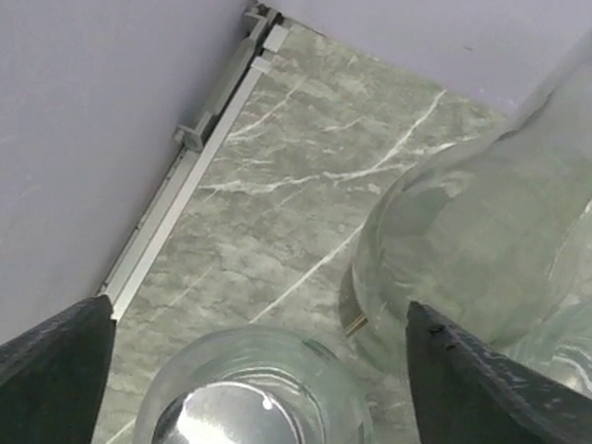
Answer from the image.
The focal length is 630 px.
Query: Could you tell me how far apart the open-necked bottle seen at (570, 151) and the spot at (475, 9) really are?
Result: about 25.6 cm
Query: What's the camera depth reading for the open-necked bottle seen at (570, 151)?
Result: about 14.3 cm
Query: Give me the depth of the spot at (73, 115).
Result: about 29.3 cm
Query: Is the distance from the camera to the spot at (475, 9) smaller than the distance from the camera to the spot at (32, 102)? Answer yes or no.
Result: no
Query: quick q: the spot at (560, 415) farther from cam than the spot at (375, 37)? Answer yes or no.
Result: no
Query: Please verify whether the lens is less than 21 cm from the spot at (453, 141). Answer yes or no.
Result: no
